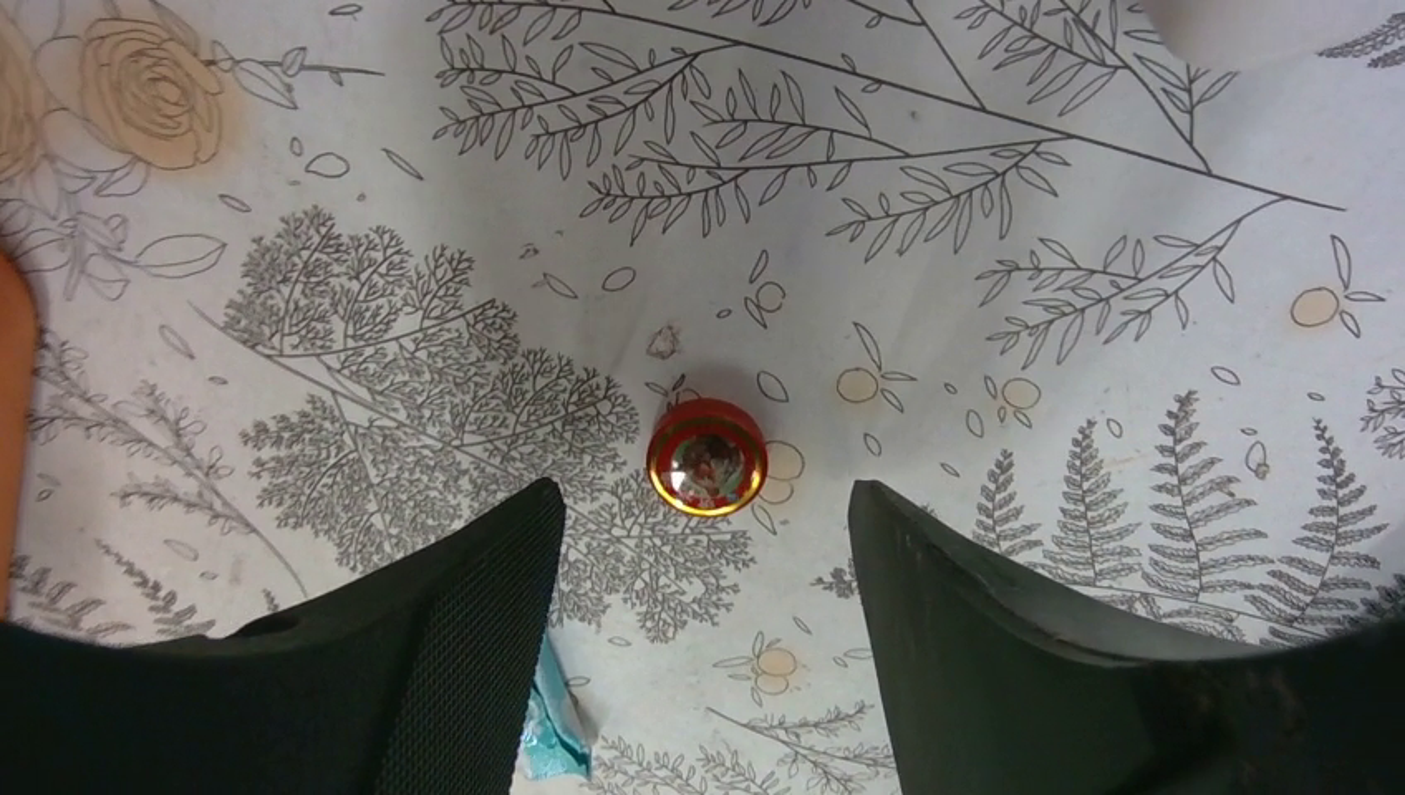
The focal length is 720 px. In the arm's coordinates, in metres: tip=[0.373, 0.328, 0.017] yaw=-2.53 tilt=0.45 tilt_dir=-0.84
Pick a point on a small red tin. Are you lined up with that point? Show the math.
Small red tin: pixel (709, 461)
Spot straight below the gripper: (706, 485)
Error right in the image ~ 0.001 m
Error up in the image ~ 0.007 m
Image right, in the arm's axes = (cos(yaw), sin(yaw)) = (cos(-2.53), sin(-2.53)) = (-0.819, -0.574)
Image up, in the arm's axes = (-sin(yaw), cos(yaw)) = (0.574, -0.819)
Move = error right * image right + error up * image up = 0.001 * (-0.819, -0.574) + 0.007 * (0.574, -0.819) = (0.003, -0.006) m
Target = tip + move = (0.373, 0.328) + (0.003, -0.006) = (0.376, 0.322) m
Distance to move = sqrt(0.003**2 + (-0.006)**2) = 0.007 m
Lined up (within 0.02 m)? 0.007 < 0.02, so yes
